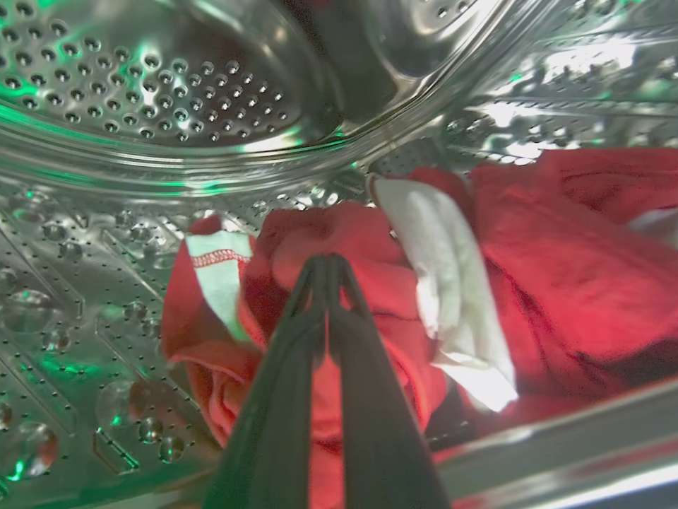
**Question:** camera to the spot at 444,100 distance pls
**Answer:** 0.321m

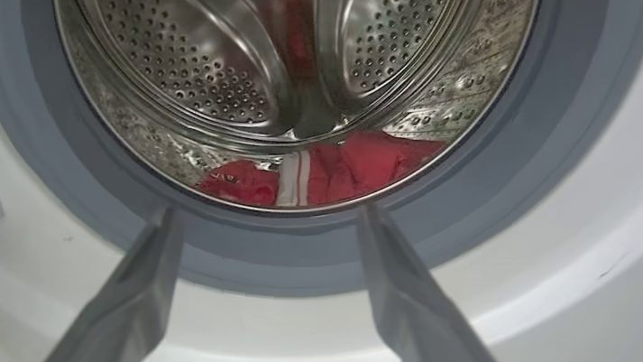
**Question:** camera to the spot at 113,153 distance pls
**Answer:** 0.307m

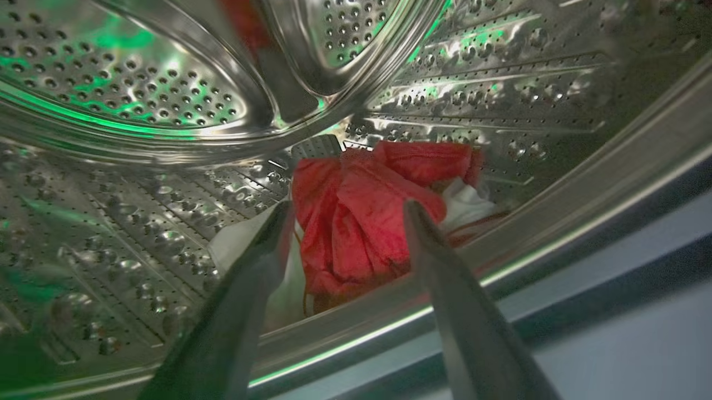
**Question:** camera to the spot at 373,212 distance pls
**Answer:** 0.202m

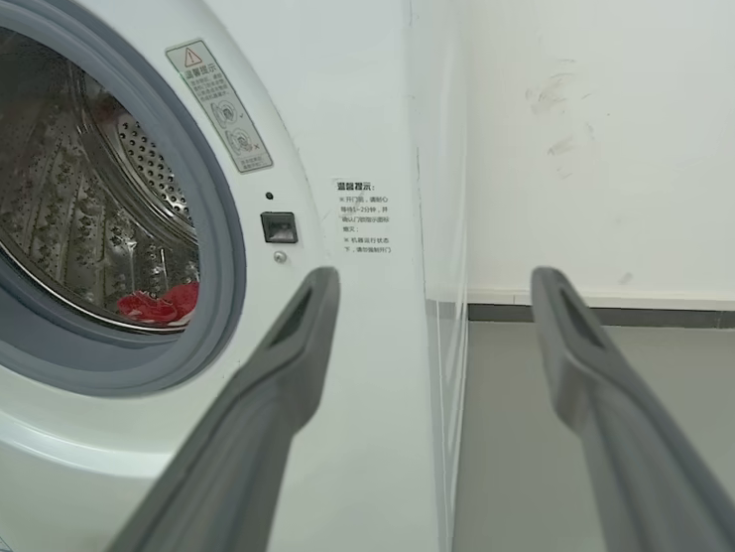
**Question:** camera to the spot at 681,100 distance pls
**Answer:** 0.742m

